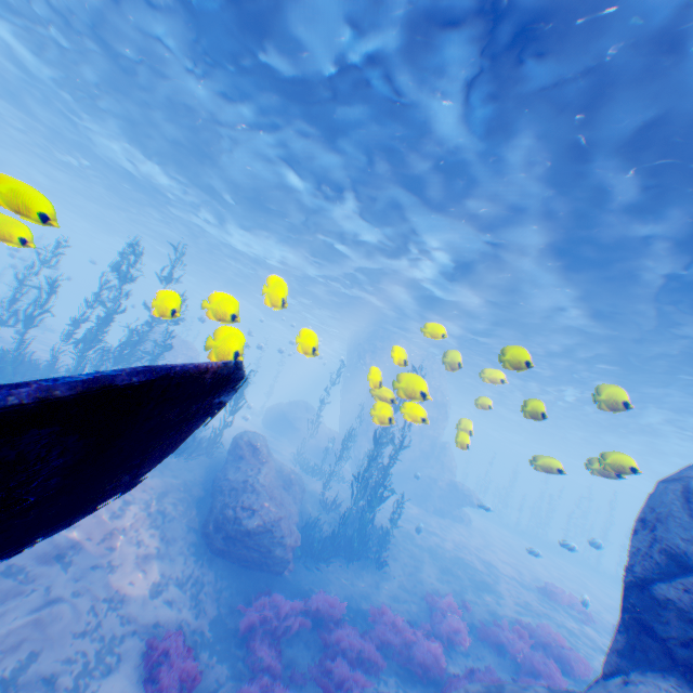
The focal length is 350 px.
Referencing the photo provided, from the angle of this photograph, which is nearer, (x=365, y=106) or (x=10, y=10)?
(x=365, y=106)

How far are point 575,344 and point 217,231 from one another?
2499 centimetres

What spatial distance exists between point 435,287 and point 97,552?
58.2ft

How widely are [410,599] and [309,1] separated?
1912 cm

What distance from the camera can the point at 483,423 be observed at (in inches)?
2464

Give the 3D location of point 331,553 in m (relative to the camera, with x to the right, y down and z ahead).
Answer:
(-0.60, 8.50, 14.21)

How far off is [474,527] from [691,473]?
27245 millimetres

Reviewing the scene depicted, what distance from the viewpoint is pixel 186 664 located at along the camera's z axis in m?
7.22

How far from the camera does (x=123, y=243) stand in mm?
46375

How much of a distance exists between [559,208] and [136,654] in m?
15.8

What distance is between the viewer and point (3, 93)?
19719 millimetres

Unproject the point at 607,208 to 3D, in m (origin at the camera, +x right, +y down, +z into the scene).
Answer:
(7.60, -4.01, 10.07)

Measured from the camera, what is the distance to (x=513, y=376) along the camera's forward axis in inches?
1131

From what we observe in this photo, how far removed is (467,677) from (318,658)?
4094 mm

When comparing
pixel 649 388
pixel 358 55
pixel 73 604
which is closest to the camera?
pixel 73 604

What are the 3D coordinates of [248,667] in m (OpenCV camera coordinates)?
(-2.42, 7.93, 8.56)

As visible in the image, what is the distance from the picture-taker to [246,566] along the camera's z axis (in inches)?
442

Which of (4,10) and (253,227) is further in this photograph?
(253,227)

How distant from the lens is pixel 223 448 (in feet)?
60.2

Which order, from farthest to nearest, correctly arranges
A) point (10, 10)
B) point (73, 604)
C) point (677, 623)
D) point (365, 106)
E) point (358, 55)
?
point (10, 10) → point (365, 106) → point (358, 55) → point (73, 604) → point (677, 623)

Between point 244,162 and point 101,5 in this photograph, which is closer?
point 101,5

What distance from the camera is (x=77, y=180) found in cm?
2911

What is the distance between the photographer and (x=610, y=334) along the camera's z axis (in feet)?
53.7
